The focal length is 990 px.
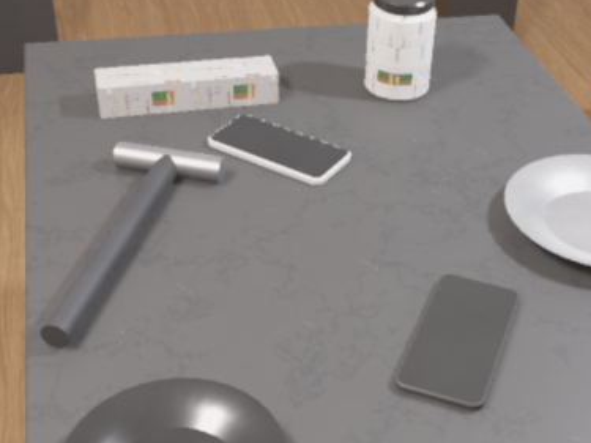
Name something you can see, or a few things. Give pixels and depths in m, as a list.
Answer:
- jar [401, 40]: 1.119 m
- box [186, 85]: 1.123 m

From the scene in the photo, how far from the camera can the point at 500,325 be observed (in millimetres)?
838

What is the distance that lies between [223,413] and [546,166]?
18.41 inches

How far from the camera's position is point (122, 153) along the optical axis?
1025 mm

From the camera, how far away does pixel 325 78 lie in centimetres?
121.5

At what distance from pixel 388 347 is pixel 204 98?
1.425 feet

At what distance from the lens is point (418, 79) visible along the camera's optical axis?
3.788 ft

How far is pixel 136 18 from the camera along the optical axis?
287.5cm

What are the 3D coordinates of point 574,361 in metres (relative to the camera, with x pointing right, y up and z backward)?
(0.234, -0.118, -0.814)

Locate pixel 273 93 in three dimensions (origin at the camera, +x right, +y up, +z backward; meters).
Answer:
(-0.025, 0.147, -1.153)

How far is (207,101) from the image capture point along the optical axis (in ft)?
3.739

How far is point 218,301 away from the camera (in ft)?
2.864

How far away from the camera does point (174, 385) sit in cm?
76.3

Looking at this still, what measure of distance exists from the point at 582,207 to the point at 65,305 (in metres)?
0.515

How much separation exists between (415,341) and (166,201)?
12.27 inches
